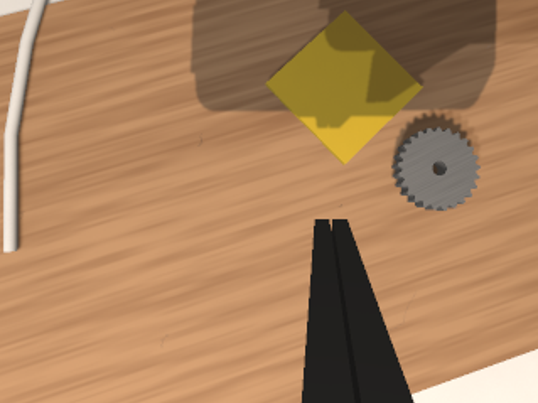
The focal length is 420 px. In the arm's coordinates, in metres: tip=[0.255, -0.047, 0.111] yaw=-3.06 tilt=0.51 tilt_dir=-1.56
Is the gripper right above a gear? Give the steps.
Gear: at (447, 166)
Where the gripper would land: (312, 226)
Error right in the image ≈ 0.067 m
Error up in the image ≈ 0.032 m
Image right, in the arm's axes = (cos(yaw), sin(yaw)) = (cos(-3.06), sin(-3.06)) = (-0.997, -0.082)
Image up, in the arm's axes = (-sin(yaw), cos(yaw)) = (0.082, -0.997)
Move = error right × image right + error up × image up = 0.067 × (-0.997, -0.082) + 0.032 × (0.082, -0.997) = (-0.064, -0.037) m
New position = tip + move = (0.255, -0.047) + (-0.064, -0.037) = (0.191, -0.084) m
Distance to move = √((-0.064)² + (-0.037)²) = 0.074 m
Lined up (within 0.02 m)? 0.074 ≥ 0.02, so no
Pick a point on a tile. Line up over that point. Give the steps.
Tile: at (343, 86)
Where the gripper would land: (312, 226)
Error right in the image ≈ 0.014 m
Error up in the image ≈ 0.073 m
Image right, in the arm's axes = (cos(yaw), sin(yaw)) = (cos(-3.06), sin(-3.06)) = (-0.997, -0.082)
Image up, in the arm's axes = (-sin(yaw), cos(yaw)) = (0.082, -0.997)
Move = error right × image right + error up × image up = 0.014 × (-0.997, -0.082) + 0.073 × (0.082, -0.997) = (-0.008, -0.074) m
New position = tip + move = (0.255, -0.047) + (-0.008, -0.074) = (0.247, -0.121) m
Distance to move = √((-0.008)² + (-0.074)²) = 0.074 m
Lined up before the move (within 0.02 m)? 0.074 ≥ 0.02, so no
